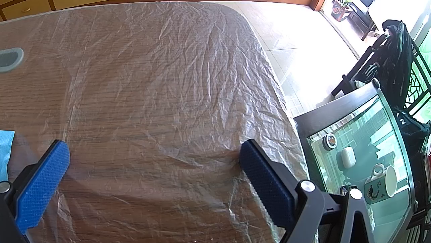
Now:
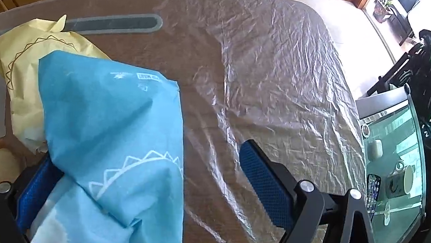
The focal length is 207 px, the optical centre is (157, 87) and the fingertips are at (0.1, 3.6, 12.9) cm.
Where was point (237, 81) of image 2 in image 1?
[83, 130]
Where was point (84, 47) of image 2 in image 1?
out of view
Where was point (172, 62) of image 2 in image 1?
[16, 107]
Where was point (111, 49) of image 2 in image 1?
out of view
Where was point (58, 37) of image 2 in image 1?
out of view
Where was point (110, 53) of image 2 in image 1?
out of view
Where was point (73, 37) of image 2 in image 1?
out of view
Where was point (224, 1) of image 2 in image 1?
[100, 19]
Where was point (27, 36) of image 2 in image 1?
out of view
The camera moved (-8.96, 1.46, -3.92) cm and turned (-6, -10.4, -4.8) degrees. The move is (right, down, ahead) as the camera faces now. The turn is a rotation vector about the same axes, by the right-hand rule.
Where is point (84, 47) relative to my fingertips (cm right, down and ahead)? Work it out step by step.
In image 1: out of view, so can't triangulate
Depth by eye ≈ 17.3 cm
Right of the camera ≈ -6.4 cm
Down from the camera ≈ -3.6 cm
From the fingertips = (right, down, depth) - fingertips = (-6.4, -3.6, 17.3) - (0.1, 3.6, 12.9) = (-6.5, -7.2, 4.4) cm
Between the fingers? no
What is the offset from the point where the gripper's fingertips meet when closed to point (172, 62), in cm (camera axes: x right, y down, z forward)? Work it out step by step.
In image 1: (16, 107)
Lens distortion: too large to triangulate
Depth by eye ≈ 17.6 cm
Right of the camera = (x - centre x) · depth / focal length = (172 - 157) · 17.6 / 207 = 1.3 cm
Down from the camera = (y - centre y) · depth / focal length = (62 - 87) · 17.6 / 207 = -2.1 cm
From the fingertips = (right, down, depth) - fingertips = (1.3, -2.1, 17.6) - (0.1, 3.6, 12.9) = (1.2, -5.7, 4.7) cm
Between the fingers? no
